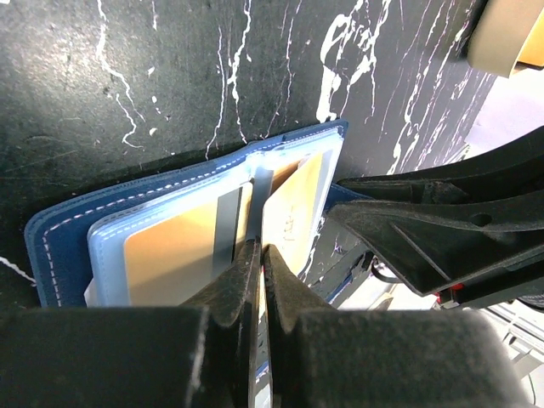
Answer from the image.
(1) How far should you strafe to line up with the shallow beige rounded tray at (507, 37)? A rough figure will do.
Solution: That's 20cm to the right.
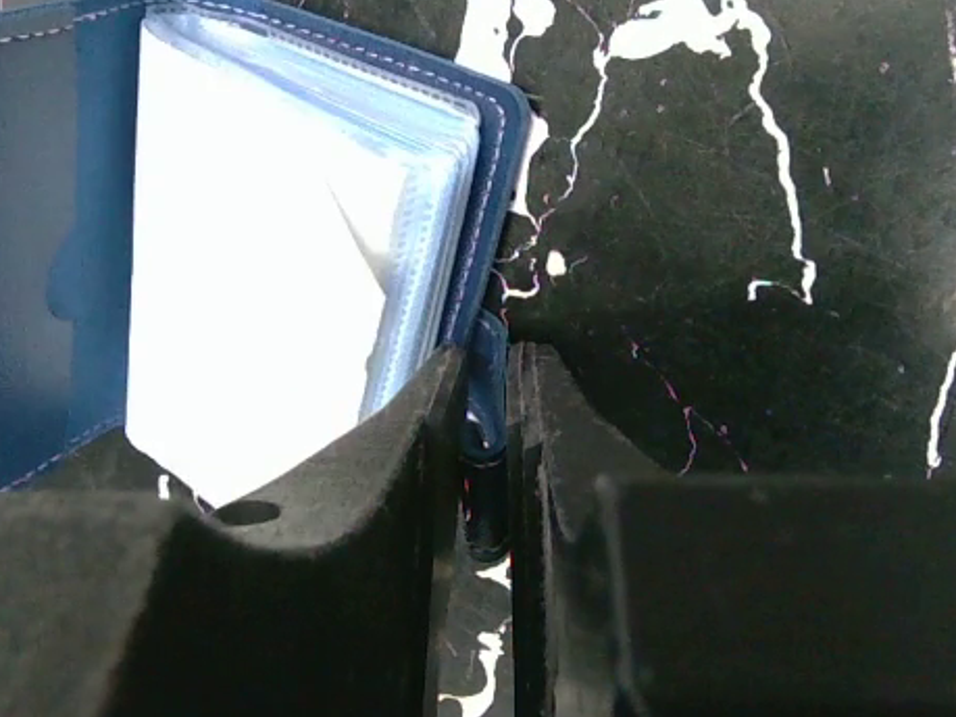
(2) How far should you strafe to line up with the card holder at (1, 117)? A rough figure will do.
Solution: That's 7cm to the left.
